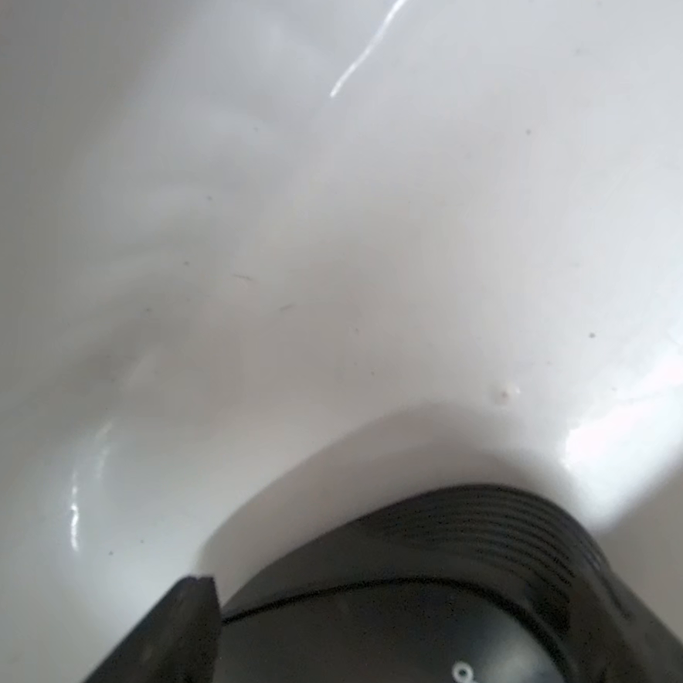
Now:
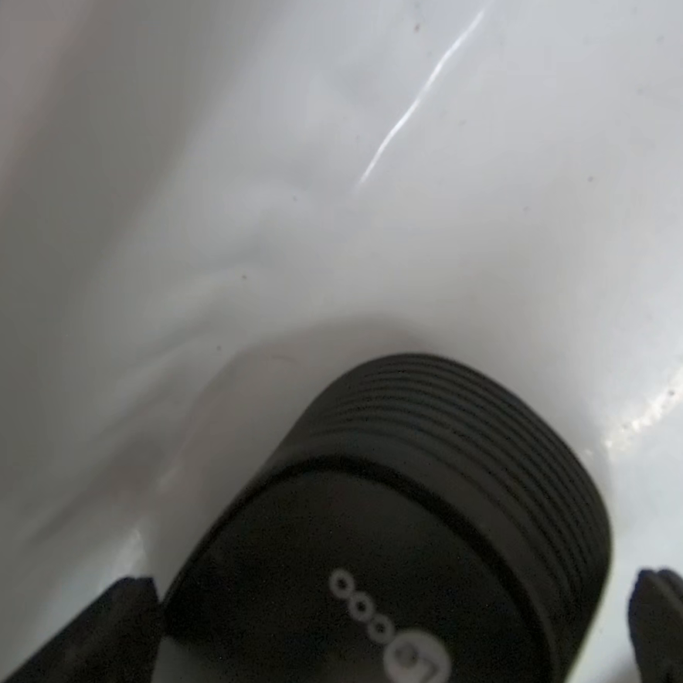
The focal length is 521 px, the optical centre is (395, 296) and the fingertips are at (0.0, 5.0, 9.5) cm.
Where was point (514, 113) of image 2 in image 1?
[460, 63]
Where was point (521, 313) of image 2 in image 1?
[462, 250]
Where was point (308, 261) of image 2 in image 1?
[269, 188]
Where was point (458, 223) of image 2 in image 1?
[406, 163]
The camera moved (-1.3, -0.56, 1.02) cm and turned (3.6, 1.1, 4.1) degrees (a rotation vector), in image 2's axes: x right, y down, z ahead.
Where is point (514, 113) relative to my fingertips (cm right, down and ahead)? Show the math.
Same point in image 1: (460, 63)
Lens distortion: small
With the camera's turn undone = (460, 63) rotated by (-3.6, -1.1, -4.1) degrees = (433, 98)
Disparity in x = 433 - 514 = -81 px
Pixels from centre = 433 - 395 = 38 px
Depth = (focal length * move right - pixels from centre * move ahead) / disparity = (521 * (-1.3) - 38 * 1.02) / (-81) = (-677.3 - 38.76) / (-81) = -716.06 / (-81) = 8.8 cm
Right of the camera: about 2.0 cm
Down from the camera: about -2.9 cm
Offset = (right, down, depth) - fingertips = (2.0, -2.9, 8.8) - (0.0, 5.0, 9.5) = (2.0, -7.9, -0.7) cm
Between the fingers? no
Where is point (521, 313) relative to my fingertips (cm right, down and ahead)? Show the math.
Same point in image 1: (462, 250)
Lens distortion: small
With the camera's turn undone = (462, 250) rotated by (-3.6, -1.1, -4.1) degrees = (449, 279)
Disparity in x = 449 - 521 = -72 px
Pixels from centre = 449 - 395 = 54 px
Depth = (focal length * move right - pixels from centre * move ahead) / disparity = (521 * (-1.3) - 54 * 1.02) / (-72) = (-677.3 - 55.08) / (-72) = -732.38 / (-72) = 10.2 cm
Right of the camera = (x - centre x) * depth / focal length = (521 - 395) * 10.2 / 521 = 2.5 cm
Down from the camera = (y - centre y) * depth / focal length = (313 - 296) * 10.2 / 521 = 0.3 cm
Offset = (right, down, depth) - fingertips = (2.5, 0.3, 10.2) - (0.0, 5.0, 9.5) = (2.5, -4.7, 0.7) cm
Between the fingers? no
